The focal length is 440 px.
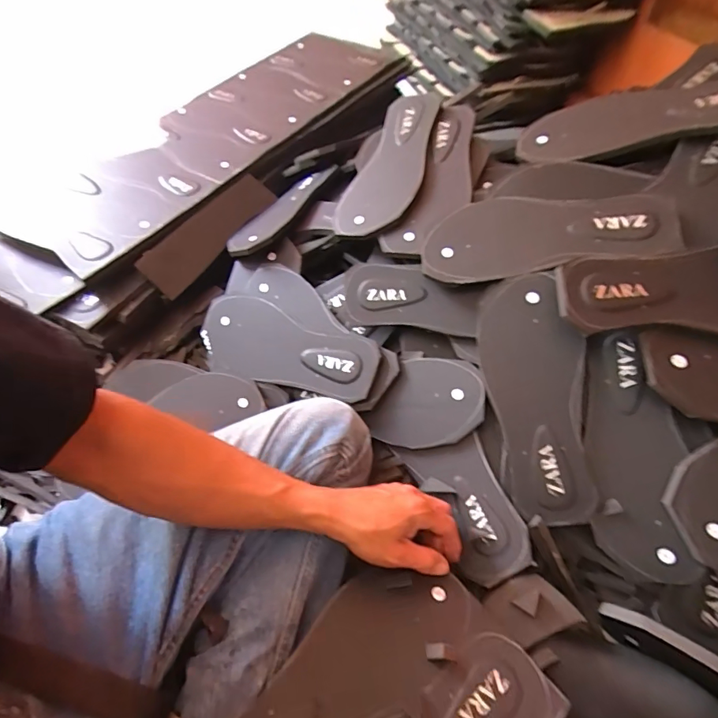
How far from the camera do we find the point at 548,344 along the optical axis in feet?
1.477

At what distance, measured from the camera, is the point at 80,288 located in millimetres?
607

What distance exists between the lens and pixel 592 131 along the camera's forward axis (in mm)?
532

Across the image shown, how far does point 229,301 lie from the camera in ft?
1.955

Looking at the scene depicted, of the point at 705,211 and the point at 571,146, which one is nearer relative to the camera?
the point at 705,211

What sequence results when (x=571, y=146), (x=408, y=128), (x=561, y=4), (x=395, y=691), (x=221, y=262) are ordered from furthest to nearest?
(x=561, y=4) > (x=221, y=262) > (x=408, y=128) > (x=571, y=146) > (x=395, y=691)

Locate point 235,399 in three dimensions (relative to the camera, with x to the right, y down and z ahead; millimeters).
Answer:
(-153, 50, 548)

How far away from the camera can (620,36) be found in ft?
2.734

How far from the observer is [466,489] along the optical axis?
463mm

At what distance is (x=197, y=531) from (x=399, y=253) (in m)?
0.366

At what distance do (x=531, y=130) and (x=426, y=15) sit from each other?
2.153ft

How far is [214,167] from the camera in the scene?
0.720 meters

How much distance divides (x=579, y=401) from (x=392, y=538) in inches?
8.98

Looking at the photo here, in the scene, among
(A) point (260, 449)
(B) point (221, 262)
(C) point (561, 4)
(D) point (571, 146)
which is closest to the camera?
(A) point (260, 449)

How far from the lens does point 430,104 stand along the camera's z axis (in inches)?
22.89

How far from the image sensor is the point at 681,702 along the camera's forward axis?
13.78 inches

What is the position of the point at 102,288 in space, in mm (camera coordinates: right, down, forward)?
(-353, -97, 608)

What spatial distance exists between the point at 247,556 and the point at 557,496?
0.985ft

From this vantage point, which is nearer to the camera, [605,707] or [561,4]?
[605,707]

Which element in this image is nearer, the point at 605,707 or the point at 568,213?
the point at 605,707

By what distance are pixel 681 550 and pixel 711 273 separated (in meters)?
0.251

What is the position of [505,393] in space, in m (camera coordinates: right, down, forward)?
(0.155, 0.037, 0.468)

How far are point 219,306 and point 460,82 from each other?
79.3 centimetres
